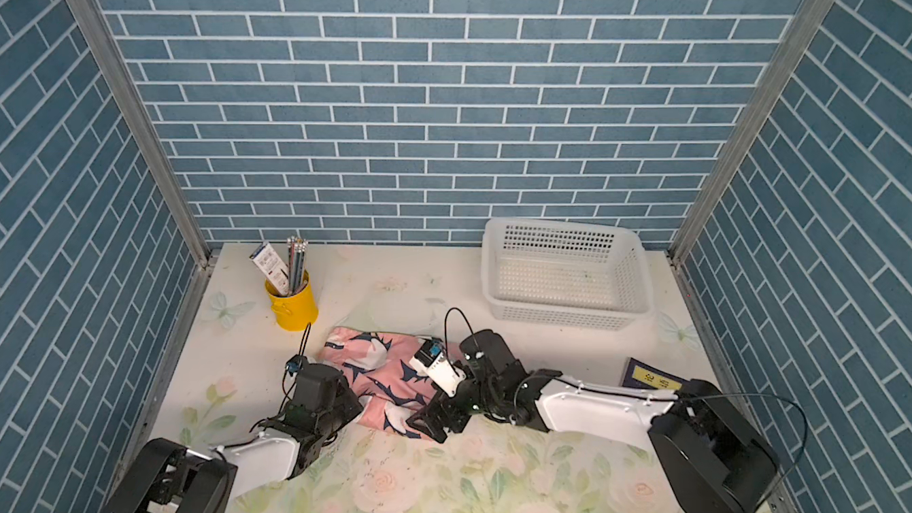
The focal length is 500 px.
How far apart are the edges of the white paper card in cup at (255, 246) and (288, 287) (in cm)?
10.8
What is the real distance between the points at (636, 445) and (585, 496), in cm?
36.9
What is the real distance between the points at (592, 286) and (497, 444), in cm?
46.2
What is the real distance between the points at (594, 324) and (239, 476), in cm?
77.8
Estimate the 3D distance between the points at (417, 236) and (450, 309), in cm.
50.6
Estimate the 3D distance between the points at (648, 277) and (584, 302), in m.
0.147
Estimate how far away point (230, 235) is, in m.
1.234
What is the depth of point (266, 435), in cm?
64.1
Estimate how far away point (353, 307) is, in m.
1.124
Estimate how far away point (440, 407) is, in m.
0.791
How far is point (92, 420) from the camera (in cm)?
85.6
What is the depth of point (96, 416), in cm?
86.4
